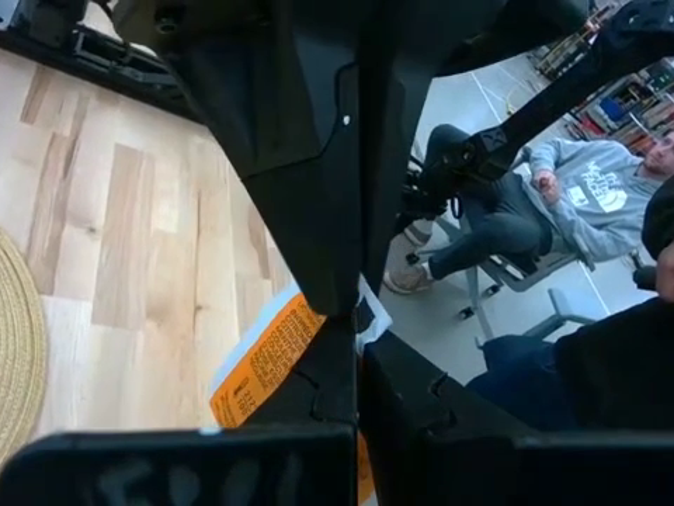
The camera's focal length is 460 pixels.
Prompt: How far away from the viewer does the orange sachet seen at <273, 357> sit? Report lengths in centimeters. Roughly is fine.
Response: I'd say 12 centimeters.

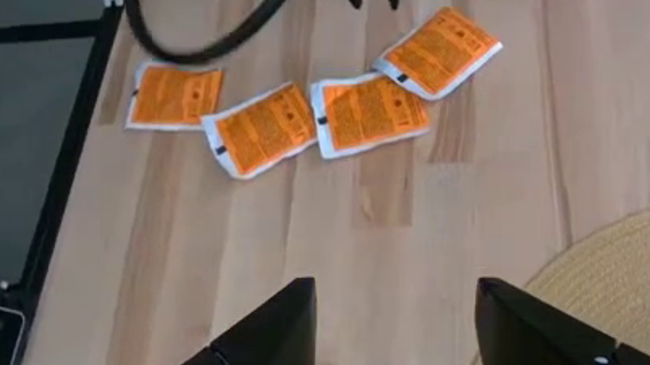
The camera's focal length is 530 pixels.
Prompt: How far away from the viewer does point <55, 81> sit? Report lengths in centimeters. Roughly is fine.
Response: I'd say 169 centimeters.

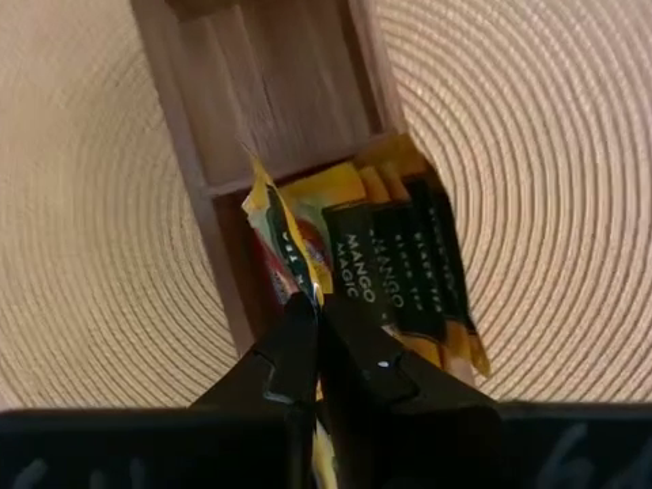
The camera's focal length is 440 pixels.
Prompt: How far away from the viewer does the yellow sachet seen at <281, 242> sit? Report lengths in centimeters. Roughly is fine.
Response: I'd say 12 centimeters.

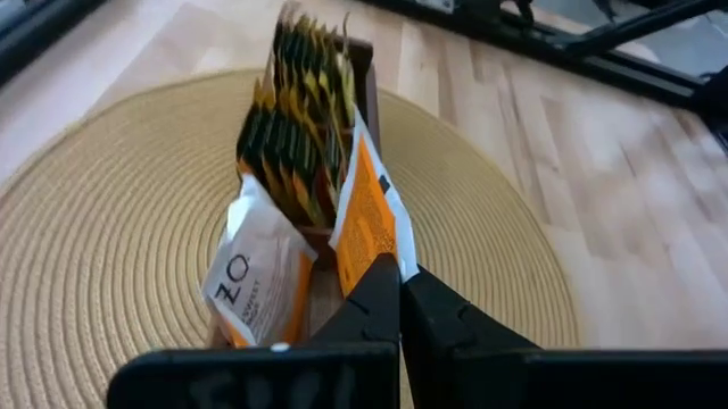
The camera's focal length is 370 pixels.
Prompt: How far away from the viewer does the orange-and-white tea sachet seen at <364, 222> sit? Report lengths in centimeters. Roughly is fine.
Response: I'd say 12 centimeters.

